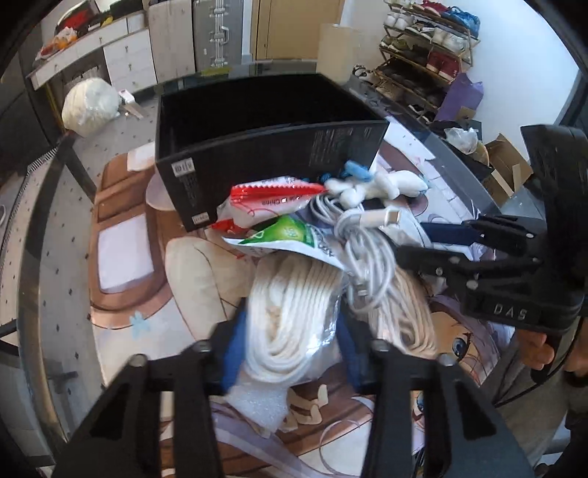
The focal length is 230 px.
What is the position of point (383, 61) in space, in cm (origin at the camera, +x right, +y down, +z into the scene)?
(78.5, -157.4, 134.7)

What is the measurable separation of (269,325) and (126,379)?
7.0cm

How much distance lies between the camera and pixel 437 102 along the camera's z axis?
1.003 metres

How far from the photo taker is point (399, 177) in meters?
0.195

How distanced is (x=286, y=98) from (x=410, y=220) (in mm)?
173

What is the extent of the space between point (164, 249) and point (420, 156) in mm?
324

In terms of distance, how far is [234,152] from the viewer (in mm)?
123

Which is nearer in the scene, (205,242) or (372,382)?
(372,382)

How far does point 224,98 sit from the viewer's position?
179 millimetres

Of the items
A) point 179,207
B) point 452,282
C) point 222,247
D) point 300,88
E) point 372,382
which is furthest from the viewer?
point 300,88

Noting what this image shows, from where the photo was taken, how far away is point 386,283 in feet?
0.417

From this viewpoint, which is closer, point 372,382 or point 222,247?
point 372,382

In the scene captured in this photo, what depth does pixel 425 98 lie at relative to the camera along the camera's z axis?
105.7 cm

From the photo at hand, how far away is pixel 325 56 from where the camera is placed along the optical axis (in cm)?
31.0

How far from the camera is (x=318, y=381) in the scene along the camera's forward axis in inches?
4.87

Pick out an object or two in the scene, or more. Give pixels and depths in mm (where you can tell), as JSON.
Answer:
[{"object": "red-and-white packet", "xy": [271, 206], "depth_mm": 121}, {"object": "green-and-white packet", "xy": [287, 235], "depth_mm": 109}, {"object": "table", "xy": [47, 257]}, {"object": "open black box", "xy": [264, 143], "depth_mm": 127}]

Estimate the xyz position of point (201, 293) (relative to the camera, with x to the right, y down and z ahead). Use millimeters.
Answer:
(-62, 34, 144)

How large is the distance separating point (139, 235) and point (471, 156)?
864 millimetres
